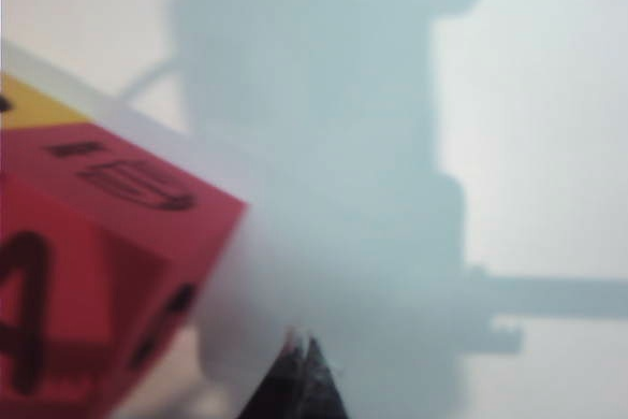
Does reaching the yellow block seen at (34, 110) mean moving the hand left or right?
left
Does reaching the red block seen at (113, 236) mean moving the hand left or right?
left
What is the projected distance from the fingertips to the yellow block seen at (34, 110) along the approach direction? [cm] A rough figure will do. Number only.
5
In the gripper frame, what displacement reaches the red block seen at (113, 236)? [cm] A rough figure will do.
left: 3 / up: 2 / forward: 1
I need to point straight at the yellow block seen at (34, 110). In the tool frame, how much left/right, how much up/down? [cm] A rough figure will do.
left: 7 / up: 3
